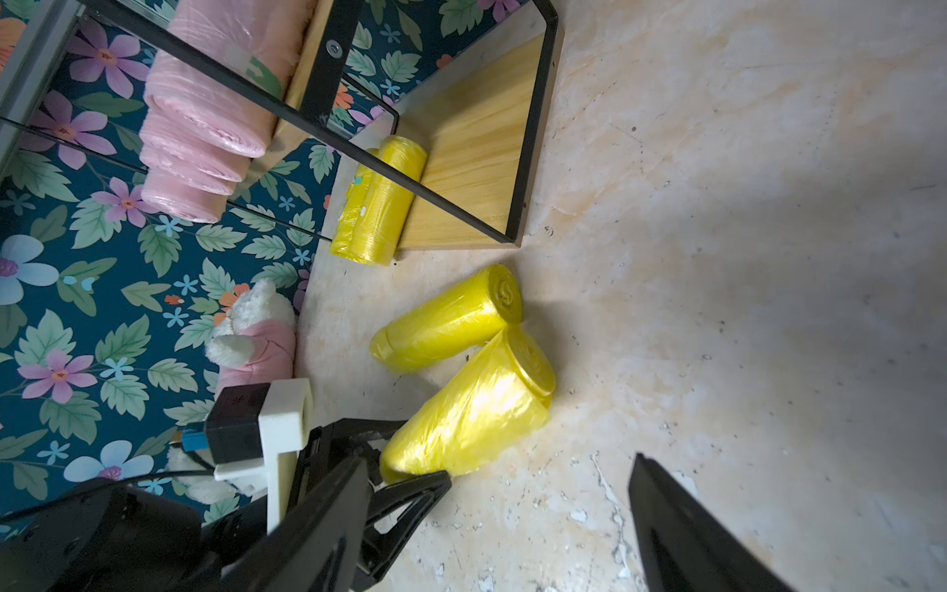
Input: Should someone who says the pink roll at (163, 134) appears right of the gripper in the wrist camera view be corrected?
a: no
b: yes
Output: b
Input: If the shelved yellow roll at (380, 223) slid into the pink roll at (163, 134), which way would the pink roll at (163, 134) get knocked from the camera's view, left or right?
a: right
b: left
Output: b
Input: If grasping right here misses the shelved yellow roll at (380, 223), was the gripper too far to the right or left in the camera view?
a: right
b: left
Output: a
